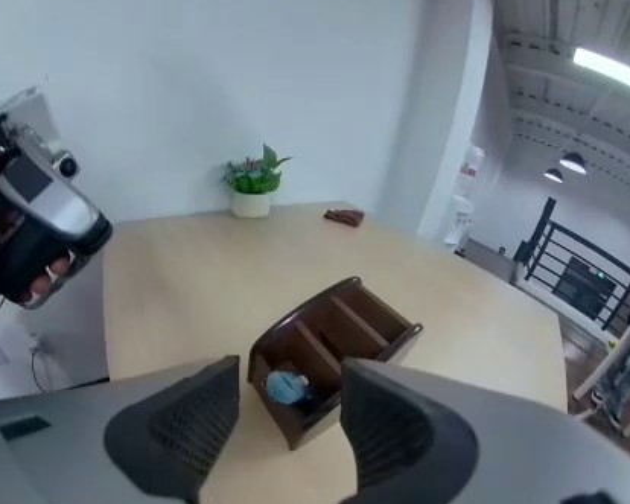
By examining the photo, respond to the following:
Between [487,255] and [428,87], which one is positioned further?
[487,255]

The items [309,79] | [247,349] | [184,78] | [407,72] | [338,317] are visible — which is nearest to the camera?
[338,317]

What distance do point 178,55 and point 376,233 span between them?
81.8cm

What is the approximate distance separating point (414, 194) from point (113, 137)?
1.467m

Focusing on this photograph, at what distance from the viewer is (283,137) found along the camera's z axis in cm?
75.9

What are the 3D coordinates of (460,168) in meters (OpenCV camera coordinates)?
(1.091, -0.608, 1.529)

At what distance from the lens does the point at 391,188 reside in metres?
1.430

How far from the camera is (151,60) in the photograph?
374mm

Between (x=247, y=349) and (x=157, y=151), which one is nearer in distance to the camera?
(x=247, y=349)

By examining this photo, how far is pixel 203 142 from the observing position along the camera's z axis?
1.903 ft

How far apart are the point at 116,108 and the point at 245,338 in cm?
60.9

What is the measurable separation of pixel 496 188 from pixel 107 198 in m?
5.797

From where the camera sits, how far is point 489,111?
243.7 centimetres

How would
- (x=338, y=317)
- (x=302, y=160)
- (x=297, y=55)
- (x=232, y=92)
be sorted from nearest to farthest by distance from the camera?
(x=338, y=317) < (x=232, y=92) < (x=297, y=55) < (x=302, y=160)

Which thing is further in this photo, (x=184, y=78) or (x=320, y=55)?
(x=320, y=55)

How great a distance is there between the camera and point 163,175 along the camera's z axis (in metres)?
0.548

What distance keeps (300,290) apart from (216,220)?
1.242 feet

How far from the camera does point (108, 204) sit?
18.60 inches

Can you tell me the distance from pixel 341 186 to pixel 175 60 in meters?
0.853

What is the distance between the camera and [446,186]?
4.822 ft

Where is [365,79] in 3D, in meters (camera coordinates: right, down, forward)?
(0.242, -0.756, 0.871)

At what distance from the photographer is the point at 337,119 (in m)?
0.879

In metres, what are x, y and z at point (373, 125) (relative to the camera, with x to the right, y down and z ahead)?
(0.302, -0.624, 1.052)
